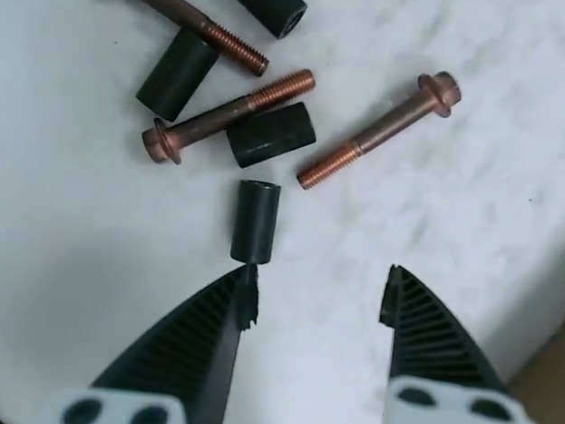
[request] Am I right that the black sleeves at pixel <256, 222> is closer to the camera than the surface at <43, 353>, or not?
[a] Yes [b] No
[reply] a
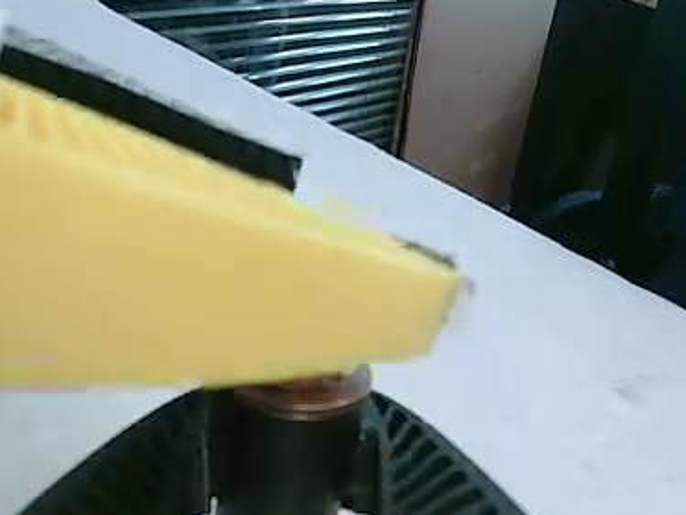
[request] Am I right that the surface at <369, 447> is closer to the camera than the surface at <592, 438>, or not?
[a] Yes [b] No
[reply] a
